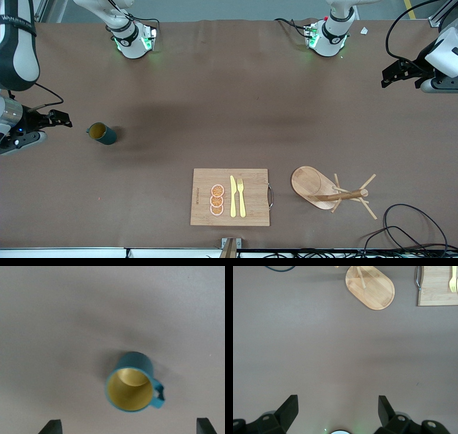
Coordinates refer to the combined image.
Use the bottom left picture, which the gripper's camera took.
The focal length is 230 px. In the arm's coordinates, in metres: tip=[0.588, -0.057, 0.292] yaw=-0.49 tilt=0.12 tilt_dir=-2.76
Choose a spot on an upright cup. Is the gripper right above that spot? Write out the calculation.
Upright cup: at (130, 389)
Where the gripper would land: (149, 339)
Gap right in the picture ≈ -0.039 m
Gap up in the picture ≈ -0.101 m
Picture right, in the arm's axes = (cos(yaw), sin(yaw)) = (cos(-0.49), sin(-0.49)) = (0.882, -0.471)
Picture up, in the arm's axes = (-sin(yaw), cos(yaw)) = (0.471, 0.882)
Move = gap right × picture right + gap up × picture up = -0.039 × (0.882, -0.471) + (-0.101) × (0.471, 0.882) = (-0.082, -0.071) m
Target = tip + move = (0.588, -0.057) + (-0.082, -0.071) = (0.506, -0.128) m
Length of the move = √((-0.082)² + (-0.071)²) = 0.108 m
Lined up (within 0.02 m)? 0.108 ≥ 0.02, so no
